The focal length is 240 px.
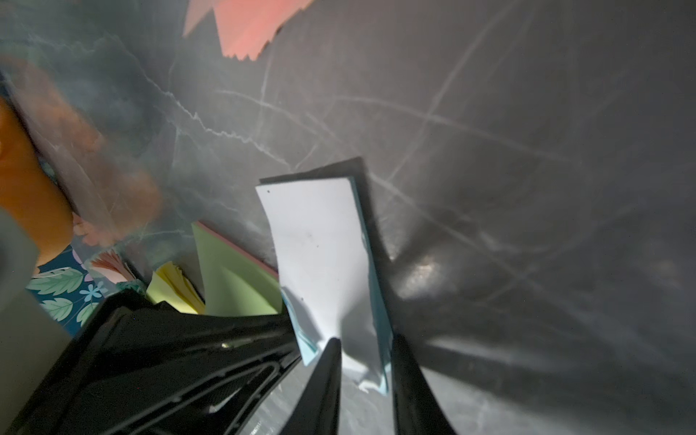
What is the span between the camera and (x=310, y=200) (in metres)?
0.087

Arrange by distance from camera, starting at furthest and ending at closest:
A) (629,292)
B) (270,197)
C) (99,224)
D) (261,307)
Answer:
(99,224) → (261,307) → (270,197) → (629,292)

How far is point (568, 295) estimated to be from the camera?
0.191 feet

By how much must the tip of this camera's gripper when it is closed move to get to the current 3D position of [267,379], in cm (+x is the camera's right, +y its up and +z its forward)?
(-4.2, -2.0, 1.5)

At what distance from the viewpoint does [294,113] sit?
0.081m

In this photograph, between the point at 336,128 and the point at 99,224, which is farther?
the point at 99,224

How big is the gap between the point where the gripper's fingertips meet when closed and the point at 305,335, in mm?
30

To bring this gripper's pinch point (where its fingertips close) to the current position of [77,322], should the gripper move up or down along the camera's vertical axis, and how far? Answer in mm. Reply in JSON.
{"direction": "down", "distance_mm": 172}

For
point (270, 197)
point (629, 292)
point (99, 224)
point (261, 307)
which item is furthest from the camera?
point (99, 224)

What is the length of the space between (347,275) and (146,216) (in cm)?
19.5

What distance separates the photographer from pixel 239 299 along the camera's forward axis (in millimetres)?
152

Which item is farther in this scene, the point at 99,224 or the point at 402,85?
the point at 99,224

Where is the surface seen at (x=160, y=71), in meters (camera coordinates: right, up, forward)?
(-0.091, 0.060, 0.112)

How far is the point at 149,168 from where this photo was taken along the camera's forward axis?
0.511 feet

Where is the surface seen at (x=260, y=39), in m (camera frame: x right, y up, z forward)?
(-0.031, 0.050, 0.076)

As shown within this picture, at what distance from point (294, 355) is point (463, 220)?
0.101m

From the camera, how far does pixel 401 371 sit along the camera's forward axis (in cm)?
7.5

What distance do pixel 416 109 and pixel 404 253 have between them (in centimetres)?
4.0

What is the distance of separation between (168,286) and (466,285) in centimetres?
21.4

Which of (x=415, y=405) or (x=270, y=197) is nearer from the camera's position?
(x=415, y=405)

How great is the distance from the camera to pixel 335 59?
2.64 inches

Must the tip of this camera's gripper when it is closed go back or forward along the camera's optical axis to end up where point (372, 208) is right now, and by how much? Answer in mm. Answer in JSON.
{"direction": "back", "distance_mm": 17}

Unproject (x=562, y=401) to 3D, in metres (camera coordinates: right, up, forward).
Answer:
(0.057, -0.050, 0.068)

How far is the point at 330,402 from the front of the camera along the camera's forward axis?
0.072 meters

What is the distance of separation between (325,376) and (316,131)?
0.071 m

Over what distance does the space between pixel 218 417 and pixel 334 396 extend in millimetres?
60

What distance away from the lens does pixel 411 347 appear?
9.1cm
